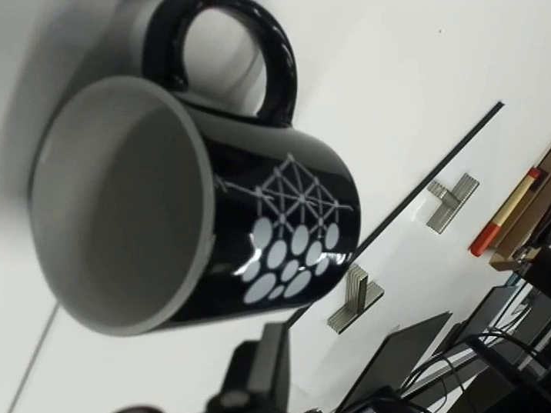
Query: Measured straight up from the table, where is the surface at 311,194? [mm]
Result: about 76mm
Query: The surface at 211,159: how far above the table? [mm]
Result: about 72mm
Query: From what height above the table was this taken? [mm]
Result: about 176mm
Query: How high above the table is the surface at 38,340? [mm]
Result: about 0mm
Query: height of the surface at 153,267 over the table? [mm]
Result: about 43mm
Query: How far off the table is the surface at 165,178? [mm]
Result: about 15mm
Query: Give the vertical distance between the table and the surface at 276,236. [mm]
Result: about 85mm
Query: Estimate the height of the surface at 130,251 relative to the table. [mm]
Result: about 34mm
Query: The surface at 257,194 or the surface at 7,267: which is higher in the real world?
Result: the surface at 257,194
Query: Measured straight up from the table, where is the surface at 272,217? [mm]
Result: about 83mm
